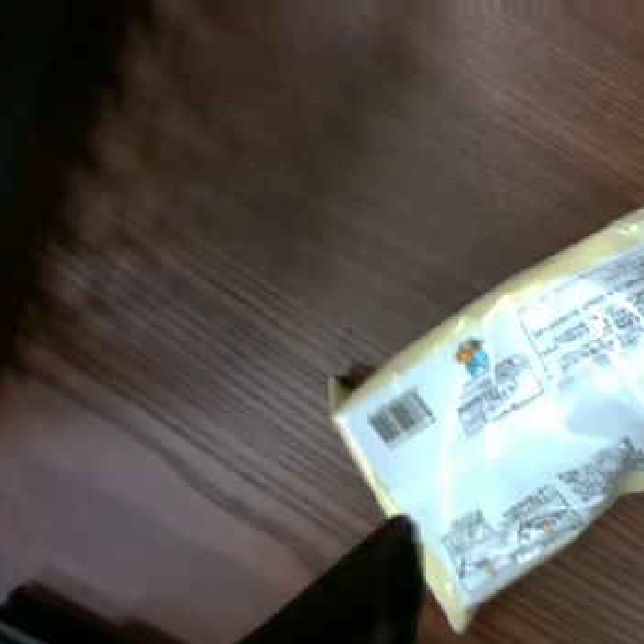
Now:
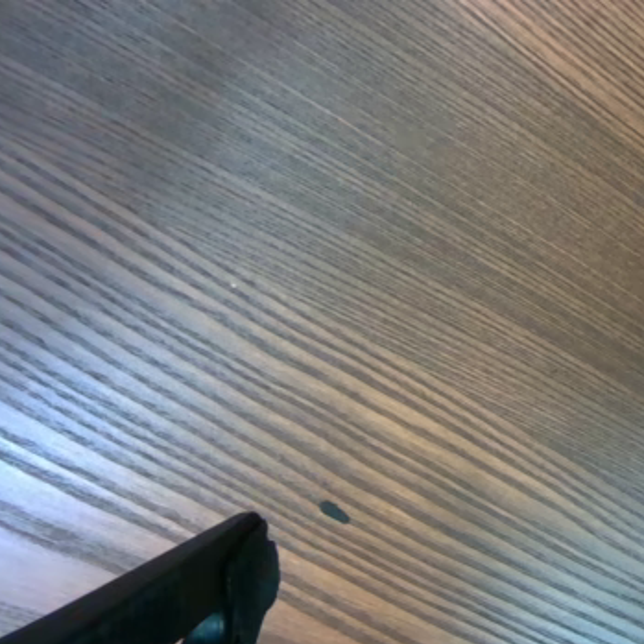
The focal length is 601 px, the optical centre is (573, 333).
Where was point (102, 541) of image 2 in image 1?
[264, 518]
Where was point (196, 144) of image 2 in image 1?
[312, 235]
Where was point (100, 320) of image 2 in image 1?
[257, 362]
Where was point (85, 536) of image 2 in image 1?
[254, 513]
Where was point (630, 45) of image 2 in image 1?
[643, 121]
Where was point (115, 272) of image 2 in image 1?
[265, 328]
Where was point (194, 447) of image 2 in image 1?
[319, 455]
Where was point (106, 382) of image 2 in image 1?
[262, 406]
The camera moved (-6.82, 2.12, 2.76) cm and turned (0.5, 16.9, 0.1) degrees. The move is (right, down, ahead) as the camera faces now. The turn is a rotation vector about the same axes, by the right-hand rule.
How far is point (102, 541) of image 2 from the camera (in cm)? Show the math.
Same point in image 1: (264, 518)
Lens distortion: too large to triangulate
Depth ≈ 22.2 cm
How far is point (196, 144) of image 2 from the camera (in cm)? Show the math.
Same point in image 1: (312, 235)
Lens distortion: small
Corrected for the turn = (312, 235) rotated by (-0.5, -16.9, -0.1) degrees = (62, 222)
Shift in x = 62 - 196 = -134 px
Pixels from centre = 62 - 573 = -511 px
Depth = (focal length × move right - pixels from centre × move ahead) / shift = (601 × (-6.82) - (-511) × 2.76) / (-134) = (-4098.82 - (-1410.36)) / (-134) = -2688.46 / (-134) = 20.1 cm
